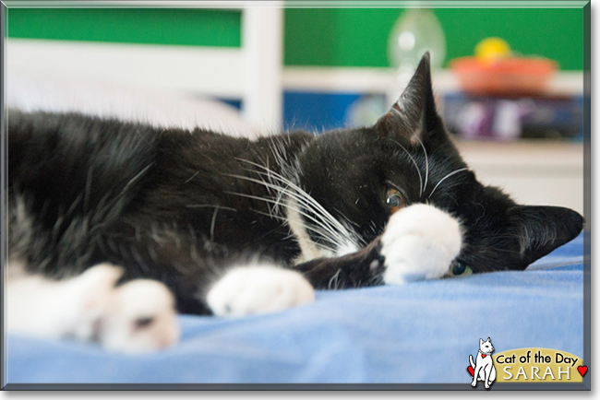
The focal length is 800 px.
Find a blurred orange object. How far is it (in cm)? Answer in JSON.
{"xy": [504, 75], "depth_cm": 131.8}
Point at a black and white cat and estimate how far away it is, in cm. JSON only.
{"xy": [242, 220], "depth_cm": 59.7}
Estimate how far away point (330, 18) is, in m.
1.21
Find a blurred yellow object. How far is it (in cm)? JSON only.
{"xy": [492, 49], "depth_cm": 131.2}
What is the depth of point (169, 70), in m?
1.10
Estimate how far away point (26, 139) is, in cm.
58.8
